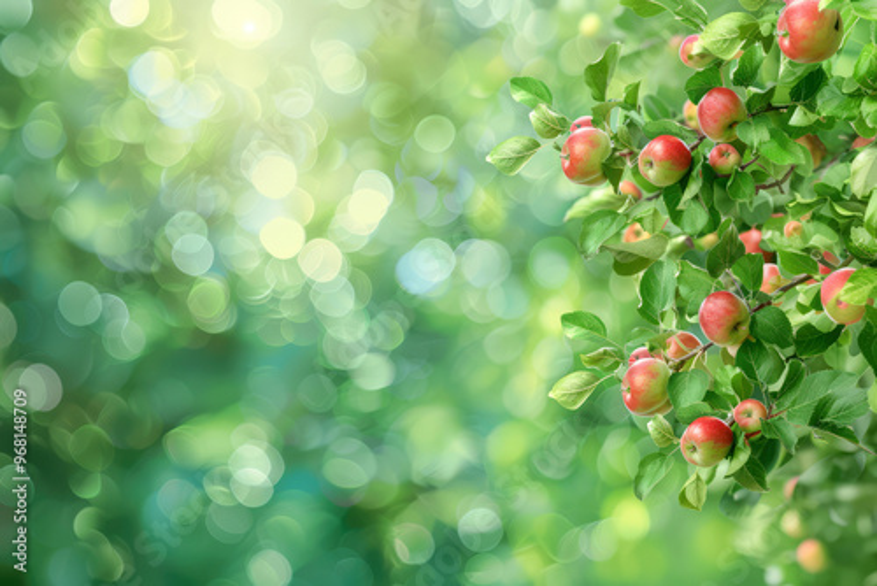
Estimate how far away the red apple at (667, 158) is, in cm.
380.4
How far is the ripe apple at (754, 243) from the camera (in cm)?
408.8
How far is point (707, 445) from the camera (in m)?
3.753
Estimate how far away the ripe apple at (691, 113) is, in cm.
407.0
